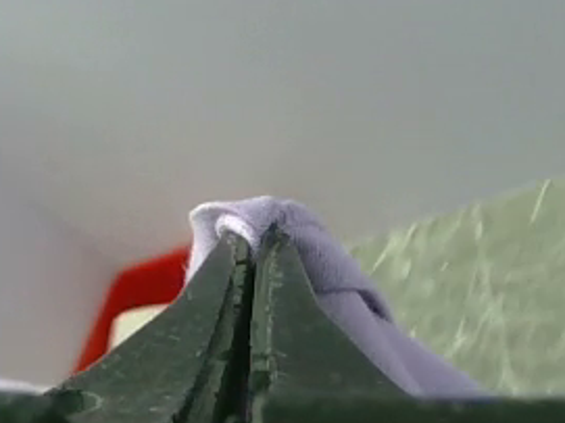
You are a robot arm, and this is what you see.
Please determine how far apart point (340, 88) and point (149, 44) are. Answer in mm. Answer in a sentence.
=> Going straight from point (340, 88) to point (149, 44) covers 226 mm.
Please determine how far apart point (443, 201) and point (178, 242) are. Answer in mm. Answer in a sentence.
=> Going straight from point (443, 201) to point (178, 242) covers 406 mm.
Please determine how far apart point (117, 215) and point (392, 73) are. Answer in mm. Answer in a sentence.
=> Going straight from point (117, 215) to point (392, 73) covers 500 mm.
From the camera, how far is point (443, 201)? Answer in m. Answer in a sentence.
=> Point (443, 201) appears at a camera distance of 1.019 m.
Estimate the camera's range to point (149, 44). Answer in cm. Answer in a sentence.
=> The camera sees point (149, 44) at a depth of 93.4 cm.
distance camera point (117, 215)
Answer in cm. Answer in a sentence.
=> The distance between the lens and point (117, 215) is 119.8 cm.
